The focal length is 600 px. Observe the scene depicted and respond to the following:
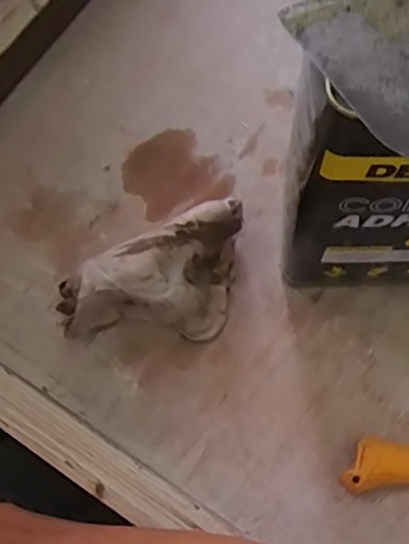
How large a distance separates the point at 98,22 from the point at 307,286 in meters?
0.33

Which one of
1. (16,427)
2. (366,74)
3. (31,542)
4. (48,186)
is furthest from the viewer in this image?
(48,186)

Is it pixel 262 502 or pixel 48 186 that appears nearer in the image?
pixel 262 502

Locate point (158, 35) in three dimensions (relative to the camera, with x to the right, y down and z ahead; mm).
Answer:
(-43, -221, 578)

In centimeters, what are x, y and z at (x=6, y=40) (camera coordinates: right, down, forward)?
(-17.2, -20.0, 53.7)

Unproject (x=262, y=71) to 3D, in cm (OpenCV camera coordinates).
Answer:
(5.2, -17.9, 54.6)

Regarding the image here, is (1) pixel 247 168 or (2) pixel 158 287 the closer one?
(2) pixel 158 287

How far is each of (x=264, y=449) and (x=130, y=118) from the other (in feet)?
1.02

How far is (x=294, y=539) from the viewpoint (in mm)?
421

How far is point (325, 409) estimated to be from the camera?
0.45 metres

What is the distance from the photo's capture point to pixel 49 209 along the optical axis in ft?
1.69

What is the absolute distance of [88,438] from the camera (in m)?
0.41

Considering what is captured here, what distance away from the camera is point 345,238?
38.6 centimetres

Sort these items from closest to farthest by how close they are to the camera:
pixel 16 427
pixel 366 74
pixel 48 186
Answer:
pixel 366 74, pixel 16 427, pixel 48 186

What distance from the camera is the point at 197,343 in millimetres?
471

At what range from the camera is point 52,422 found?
42.0 cm

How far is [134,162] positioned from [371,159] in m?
0.28

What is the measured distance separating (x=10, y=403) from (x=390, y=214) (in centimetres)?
29.0

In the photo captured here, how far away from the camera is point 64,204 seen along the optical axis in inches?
20.16

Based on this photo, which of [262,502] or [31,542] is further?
[262,502]

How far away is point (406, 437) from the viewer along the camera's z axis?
0.44 metres

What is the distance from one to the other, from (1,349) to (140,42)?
1.011ft

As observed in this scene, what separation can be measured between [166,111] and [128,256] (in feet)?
0.56
